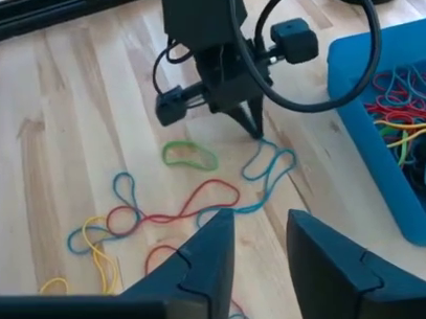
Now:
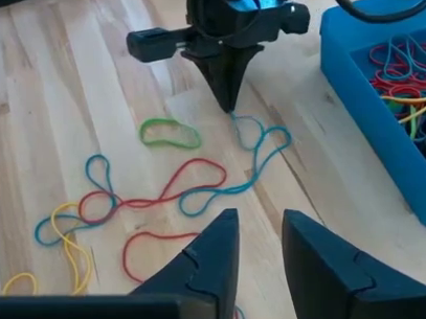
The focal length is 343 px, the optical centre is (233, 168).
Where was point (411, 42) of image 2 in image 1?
[413, 71]
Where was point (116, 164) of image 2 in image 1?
[141, 182]
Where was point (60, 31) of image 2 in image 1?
[90, 55]
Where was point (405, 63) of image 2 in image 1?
[405, 91]
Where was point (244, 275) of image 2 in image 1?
[253, 287]
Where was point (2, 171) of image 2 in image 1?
[38, 184]
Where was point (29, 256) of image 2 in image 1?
[62, 263]
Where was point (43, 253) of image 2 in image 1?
[75, 261]
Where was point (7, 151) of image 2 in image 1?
[43, 165]
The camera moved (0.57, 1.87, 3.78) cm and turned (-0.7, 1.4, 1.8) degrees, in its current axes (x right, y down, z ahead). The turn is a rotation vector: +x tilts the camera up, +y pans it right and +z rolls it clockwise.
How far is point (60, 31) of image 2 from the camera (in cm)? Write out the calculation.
Match in image 1: (90, 55)
Lens distortion: small
Corrected for the turn = (90, 55) rotated by (0.7, -1.4, -1.8) degrees = (76, 54)
Disparity in y = 54 − 31 = 23 px
Pixels from centre = 54 − 168 = -114 px
Depth = (focal length × move down − pixels from centre × move ahead) / disparity = (343 × 1.87 − (-114) × 3.78) / 23 = (641.41 − (-430.92)) / 23 = 1072.33 / 23 = 46.6 cm
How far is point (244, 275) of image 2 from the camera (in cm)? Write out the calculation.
Match in image 1: (253, 287)
Lens distortion: small
Corrected for the turn = (253, 287) rotated by (0.7, -1.4, -1.8) degrees = (248, 282)
Disparity in y = 282 − 275 = 7 px, too small to triangulate
Depth by eye ≈ 30.4 cm
